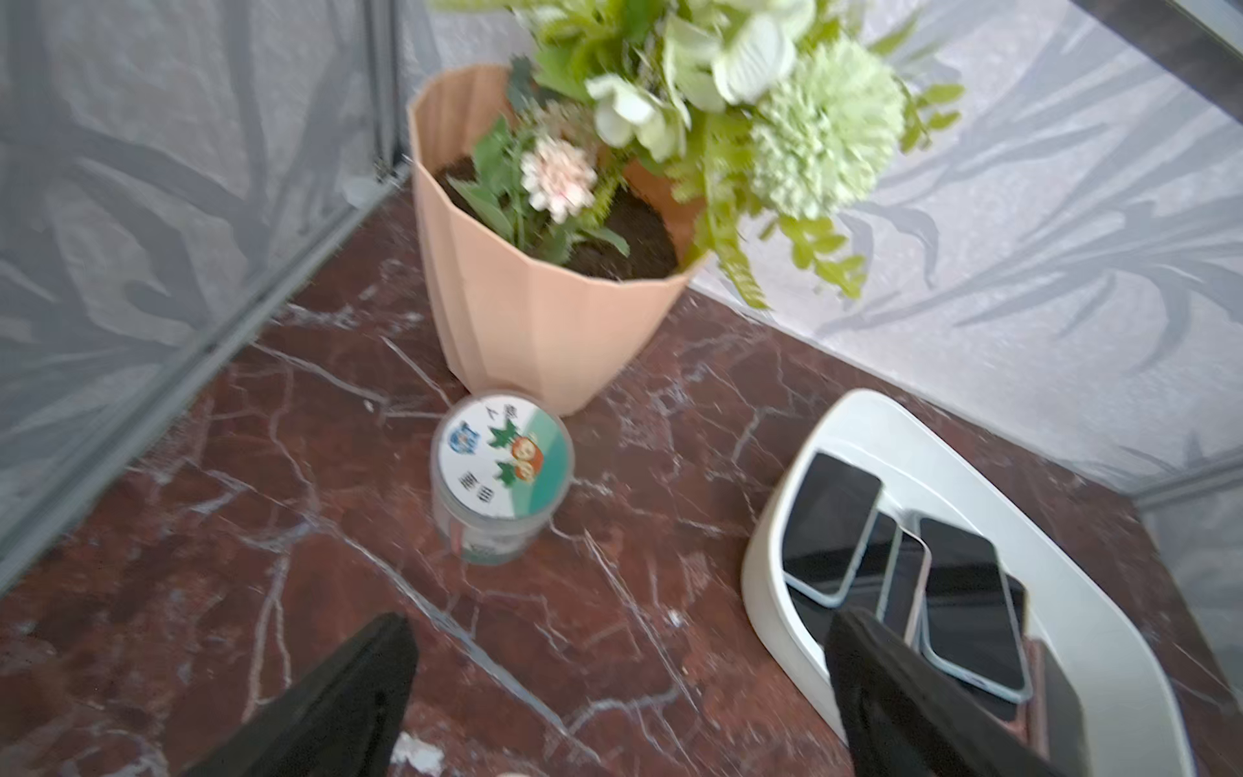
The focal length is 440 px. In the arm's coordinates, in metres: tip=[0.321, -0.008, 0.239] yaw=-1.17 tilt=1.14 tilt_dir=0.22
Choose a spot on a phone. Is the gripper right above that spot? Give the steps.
Phone: at (968, 635)
Spot straight below the gripper: (482, 694)
Error right in the picture ≈ 0.388 m
Error up in the picture ≈ 0.043 m
Picture right, in the arm's axes = (cos(yaw), sin(yaw)) = (cos(-1.17), sin(-1.17)) = (0.390, -0.921)
Picture up, in the arm's axes = (-sin(yaw), cos(yaw)) = (0.921, 0.390)
Move = error right * picture right + error up * picture up = 0.388 * (0.390, -0.921) + 0.043 * (0.921, 0.390) = (0.191, -0.341) m
Goal = tip + move = (0.321, -0.008) + (0.191, -0.341) = (0.512, -0.349) m
Length of the move = sqrt(0.191^2 + (-0.341)^2) = 0.391 m
Lined up (within 0.02 m)? 0.391 >= 0.02, so no
